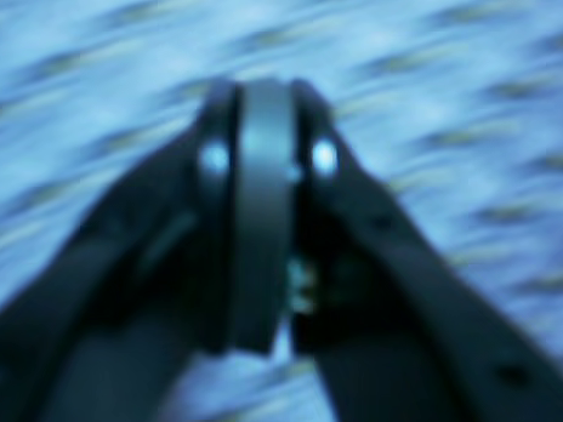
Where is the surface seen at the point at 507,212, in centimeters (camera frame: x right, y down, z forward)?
(6.7, 0.0, 20.1)

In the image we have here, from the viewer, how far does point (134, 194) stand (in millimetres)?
92

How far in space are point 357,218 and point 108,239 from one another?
33 millimetres

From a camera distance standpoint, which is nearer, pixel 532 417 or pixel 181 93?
pixel 532 417

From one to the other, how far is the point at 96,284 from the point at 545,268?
0.530ft

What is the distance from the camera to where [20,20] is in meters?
0.18

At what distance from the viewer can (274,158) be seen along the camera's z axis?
97 millimetres

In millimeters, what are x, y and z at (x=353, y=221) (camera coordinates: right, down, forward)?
(9, 1, 88)

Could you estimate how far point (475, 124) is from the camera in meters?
0.20

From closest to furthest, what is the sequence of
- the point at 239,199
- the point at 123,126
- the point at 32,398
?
the point at 32,398, the point at 239,199, the point at 123,126

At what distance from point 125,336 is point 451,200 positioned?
13.8 cm

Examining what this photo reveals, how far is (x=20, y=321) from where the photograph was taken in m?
0.07

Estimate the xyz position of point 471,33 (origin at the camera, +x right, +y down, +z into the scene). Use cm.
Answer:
(5.7, -5.4, 19.9)

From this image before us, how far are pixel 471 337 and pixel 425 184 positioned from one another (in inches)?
5.16

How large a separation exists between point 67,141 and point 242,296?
10.1cm

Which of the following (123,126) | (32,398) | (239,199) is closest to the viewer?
(32,398)

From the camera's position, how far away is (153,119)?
0.607 feet

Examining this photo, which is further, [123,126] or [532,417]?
[123,126]

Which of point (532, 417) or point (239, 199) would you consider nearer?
point (532, 417)

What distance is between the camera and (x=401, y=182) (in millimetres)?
196

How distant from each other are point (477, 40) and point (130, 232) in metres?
0.15

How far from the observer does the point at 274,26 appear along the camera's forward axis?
0.19 m

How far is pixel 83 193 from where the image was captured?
0.18 metres
